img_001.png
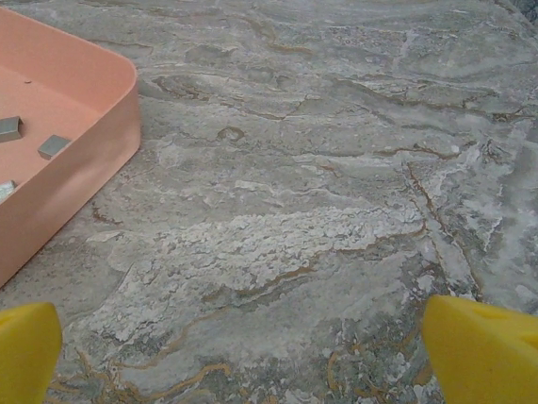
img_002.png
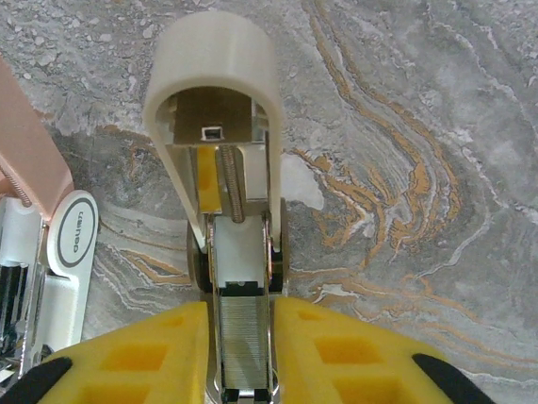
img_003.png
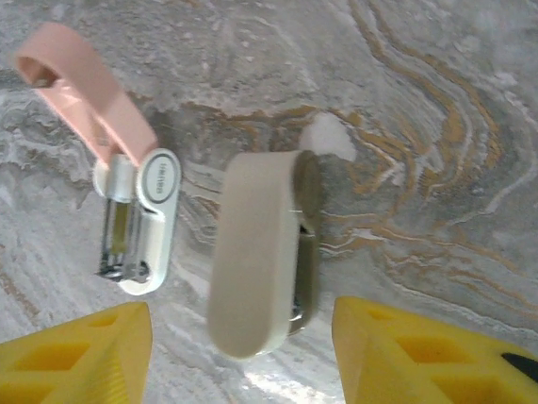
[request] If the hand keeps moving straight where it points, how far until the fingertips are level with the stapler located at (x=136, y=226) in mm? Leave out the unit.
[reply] 62
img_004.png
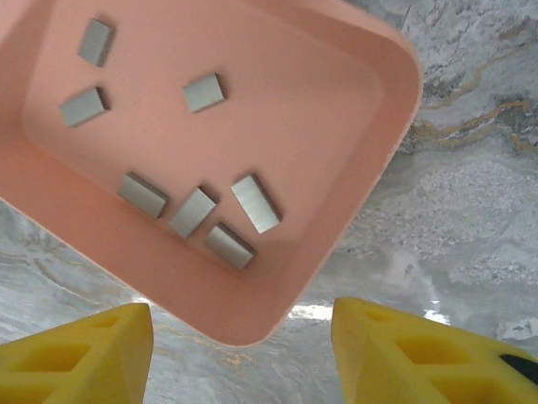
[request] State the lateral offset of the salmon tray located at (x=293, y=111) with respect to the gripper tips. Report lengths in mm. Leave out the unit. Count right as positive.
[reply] +24
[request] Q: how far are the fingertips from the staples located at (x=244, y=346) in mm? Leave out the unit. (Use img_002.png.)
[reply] 14
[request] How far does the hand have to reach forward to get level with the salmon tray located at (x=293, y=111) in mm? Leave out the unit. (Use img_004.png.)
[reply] 90
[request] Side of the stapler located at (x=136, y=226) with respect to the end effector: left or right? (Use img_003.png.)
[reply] left
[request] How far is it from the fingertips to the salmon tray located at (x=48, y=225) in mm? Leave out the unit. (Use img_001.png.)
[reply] 105
